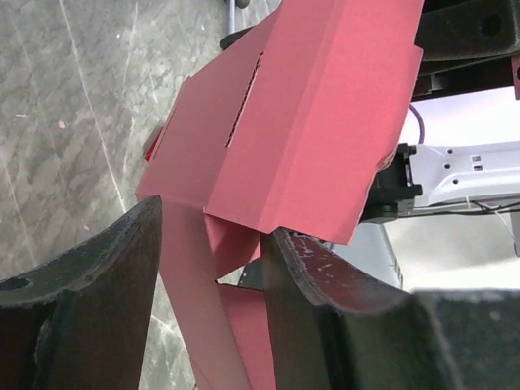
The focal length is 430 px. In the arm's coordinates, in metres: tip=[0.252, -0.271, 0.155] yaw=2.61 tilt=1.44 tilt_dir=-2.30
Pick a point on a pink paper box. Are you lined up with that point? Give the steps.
Pink paper box: pixel (276, 143)
Spot straight below the gripper: (210, 205)
Error right in the picture ~ -0.004 m
Error up in the picture ~ 0.015 m
Picture right, in the arm's axes = (cos(yaw), sin(yaw)) = (cos(2.61), sin(2.61)) = (-0.862, 0.507)
Picture up, in the arm's axes = (-sin(yaw), cos(yaw)) = (-0.507, -0.862)
Move = error right * picture right + error up * picture up = -0.004 * (-0.862, 0.507) + 0.015 * (-0.507, -0.862) = (-0.004, -0.015) m
Goal = tip + move = (0.252, -0.271) + (-0.004, -0.015) = (0.248, -0.286) m
Distance to move = sqrt((-0.004)**2 + (-0.015)**2) = 0.016 m
Lined up (within 0.02 m)? 0.016 < 0.02, so yes
